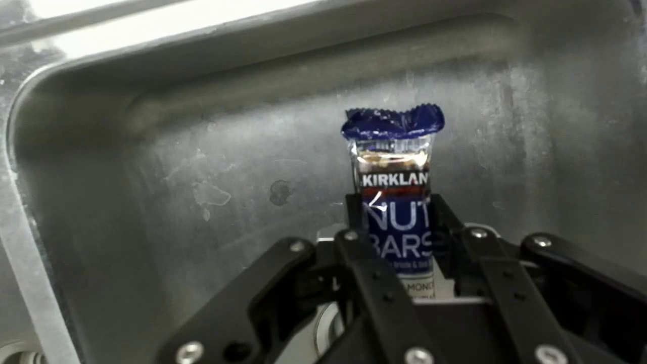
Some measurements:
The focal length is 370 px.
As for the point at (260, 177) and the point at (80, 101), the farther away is the point at (260, 177).
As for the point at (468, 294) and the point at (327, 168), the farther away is the point at (327, 168).
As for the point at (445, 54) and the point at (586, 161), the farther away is the point at (445, 54).
